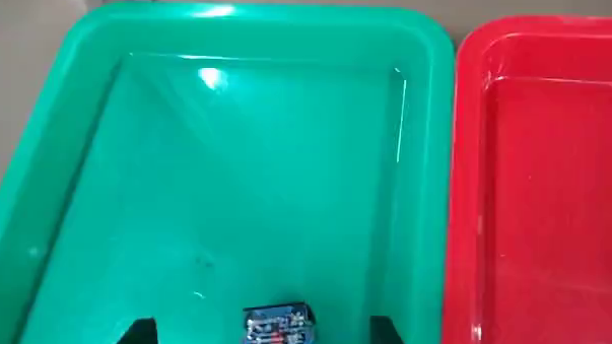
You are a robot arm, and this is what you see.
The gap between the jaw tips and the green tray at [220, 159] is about 131 millimetres.
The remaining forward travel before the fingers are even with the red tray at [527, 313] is 45 millimetres.
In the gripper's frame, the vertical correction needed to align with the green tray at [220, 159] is 60 millimetres up.
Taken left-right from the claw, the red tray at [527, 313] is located 132 millimetres to the right.
